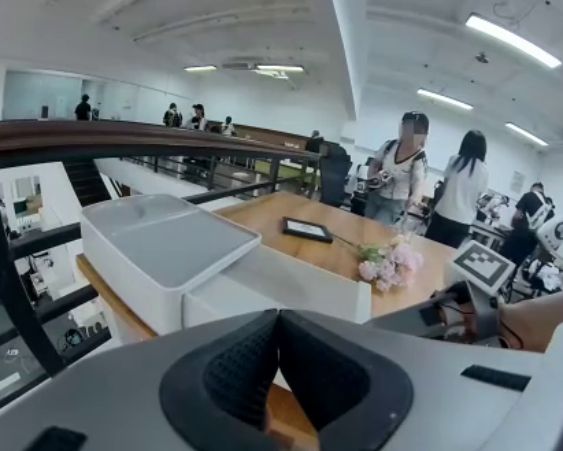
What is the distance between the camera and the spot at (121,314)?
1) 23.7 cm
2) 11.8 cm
1
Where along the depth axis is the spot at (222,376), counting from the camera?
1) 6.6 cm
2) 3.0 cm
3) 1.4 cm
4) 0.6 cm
1
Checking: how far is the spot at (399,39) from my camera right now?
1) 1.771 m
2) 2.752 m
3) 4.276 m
2
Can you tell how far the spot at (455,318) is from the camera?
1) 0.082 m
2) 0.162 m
2
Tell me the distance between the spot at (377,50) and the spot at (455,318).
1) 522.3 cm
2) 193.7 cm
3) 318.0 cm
1
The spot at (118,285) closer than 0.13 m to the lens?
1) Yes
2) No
2
